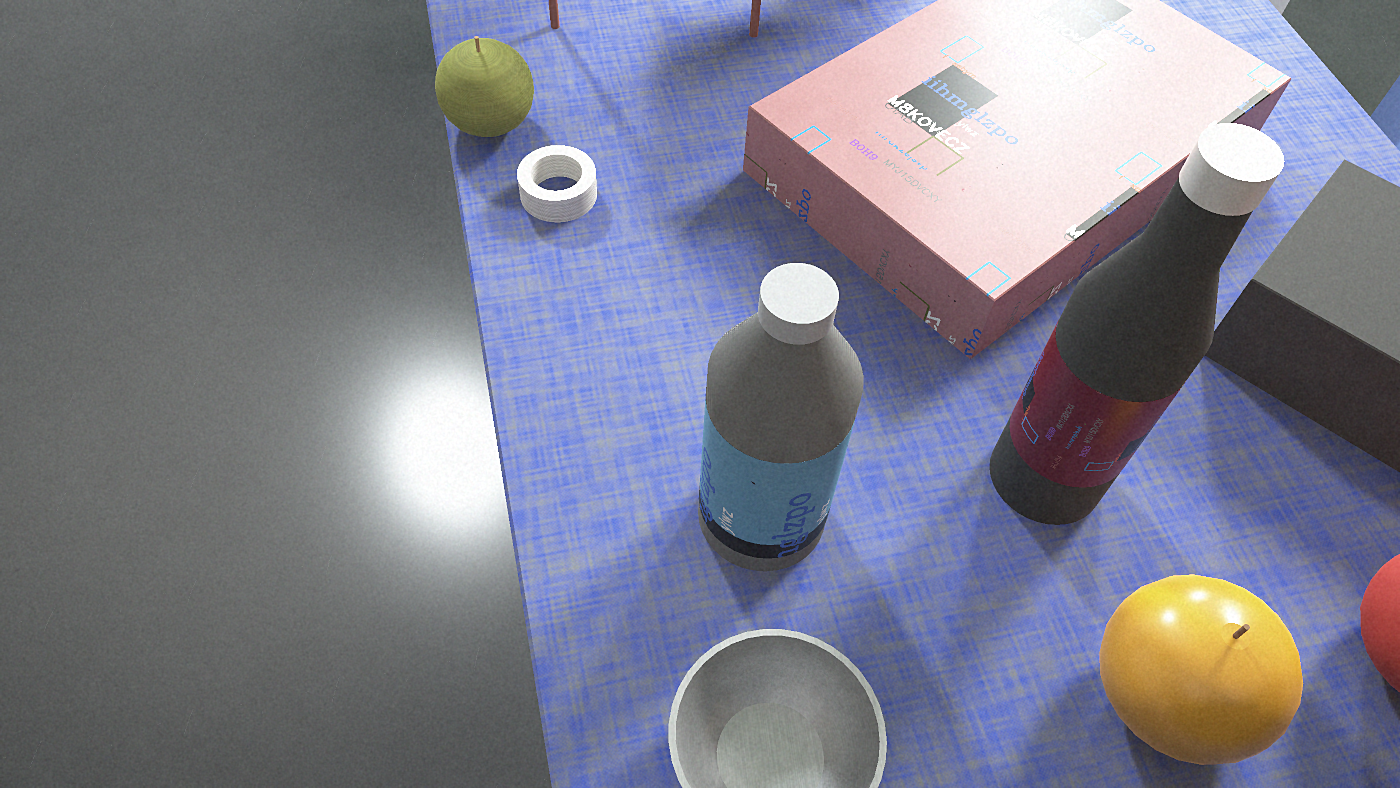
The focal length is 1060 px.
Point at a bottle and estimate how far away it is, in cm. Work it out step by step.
Location: (1131, 335)
Edge pixels: (1079, 280), (1198, 363)
Apparent span = √((1198 − 1079)² + (363 − 280)²) = 145 px
True span ≈ 5.9 cm
Distance from the camera = focal length × true span / apparent span = 1060 × 5.9 / 145 = 43.1 cm
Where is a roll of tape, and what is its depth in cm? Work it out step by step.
Location: (557, 166)
Edge pixels: (518, 183), (596, 183)
Apparent span = 596 − 518 = 78 px
True span ≈ 4.8 cm
Distance from the camera = focal length × true span / apparent span = 1060 × 4.8 / 78 = 65.2 cm
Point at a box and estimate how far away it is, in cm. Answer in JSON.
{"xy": [999, 146], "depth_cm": 63.4}
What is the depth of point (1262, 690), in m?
0.433
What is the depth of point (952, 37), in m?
0.691
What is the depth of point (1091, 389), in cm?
46.1
